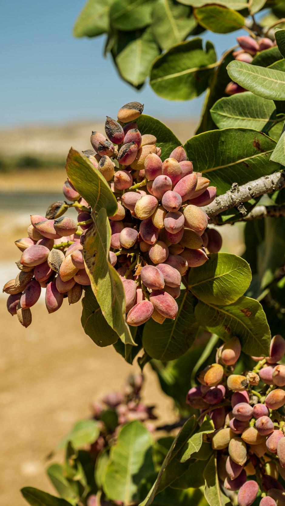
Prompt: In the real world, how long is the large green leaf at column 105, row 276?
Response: 97 mm.

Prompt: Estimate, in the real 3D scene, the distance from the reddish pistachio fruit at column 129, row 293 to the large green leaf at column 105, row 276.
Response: 28 mm.

